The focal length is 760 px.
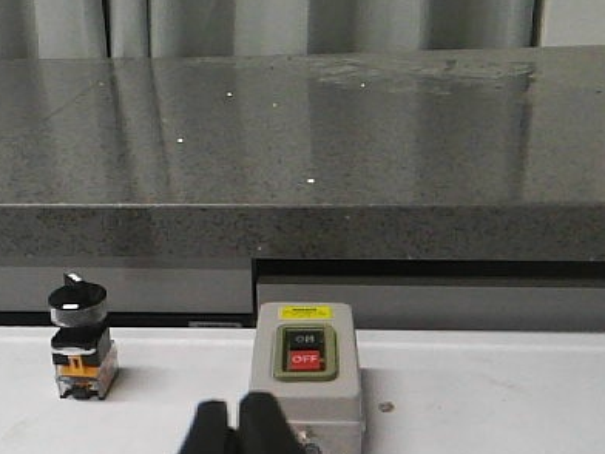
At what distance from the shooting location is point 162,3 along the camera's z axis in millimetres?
1055

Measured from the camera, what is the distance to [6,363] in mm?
491

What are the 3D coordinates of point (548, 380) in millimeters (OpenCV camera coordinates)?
(149, 94, 480)

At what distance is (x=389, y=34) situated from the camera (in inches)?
43.65

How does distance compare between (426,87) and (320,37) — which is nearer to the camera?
(426,87)

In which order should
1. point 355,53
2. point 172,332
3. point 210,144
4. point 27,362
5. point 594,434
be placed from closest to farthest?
point 594,434 → point 27,362 → point 172,332 → point 210,144 → point 355,53

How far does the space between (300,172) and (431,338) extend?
0.152 metres

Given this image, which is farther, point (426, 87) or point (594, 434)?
point (426, 87)

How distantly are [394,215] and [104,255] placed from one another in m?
0.197

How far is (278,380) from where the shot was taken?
1.275ft

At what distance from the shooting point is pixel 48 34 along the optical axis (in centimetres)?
107.9

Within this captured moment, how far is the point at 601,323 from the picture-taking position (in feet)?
1.766

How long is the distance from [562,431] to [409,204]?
6.29 inches

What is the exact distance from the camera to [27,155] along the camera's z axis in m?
0.616

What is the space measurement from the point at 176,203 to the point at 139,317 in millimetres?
102

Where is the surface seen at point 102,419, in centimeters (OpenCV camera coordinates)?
(-11.7, 11.3, 43.6)

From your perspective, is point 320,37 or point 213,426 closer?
point 213,426

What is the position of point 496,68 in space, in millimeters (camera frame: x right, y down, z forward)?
(227, -187, 937)

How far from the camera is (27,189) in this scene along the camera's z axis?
533mm

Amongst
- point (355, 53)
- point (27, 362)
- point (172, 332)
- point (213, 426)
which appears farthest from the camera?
point (355, 53)

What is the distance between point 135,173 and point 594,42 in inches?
29.91

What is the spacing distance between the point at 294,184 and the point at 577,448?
24.3 cm

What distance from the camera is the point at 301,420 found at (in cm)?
38.0
